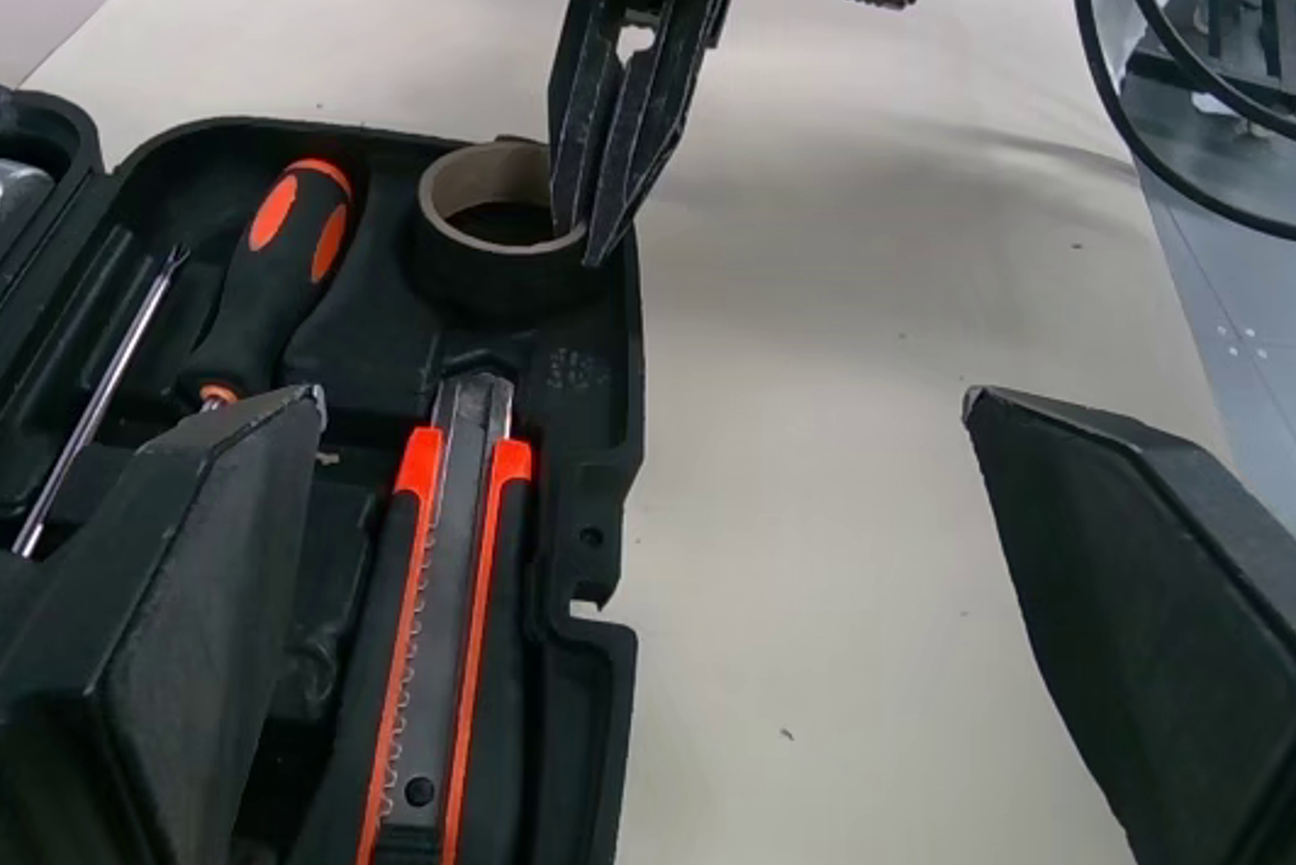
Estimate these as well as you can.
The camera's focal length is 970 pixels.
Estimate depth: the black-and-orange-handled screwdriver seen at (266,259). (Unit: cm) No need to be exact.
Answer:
24 cm.
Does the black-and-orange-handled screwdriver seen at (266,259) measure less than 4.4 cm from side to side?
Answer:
Yes.
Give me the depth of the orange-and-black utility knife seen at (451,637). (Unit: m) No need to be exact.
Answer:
0.19 m.
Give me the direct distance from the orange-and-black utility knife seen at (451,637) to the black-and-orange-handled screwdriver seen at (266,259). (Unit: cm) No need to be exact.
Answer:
11 cm.
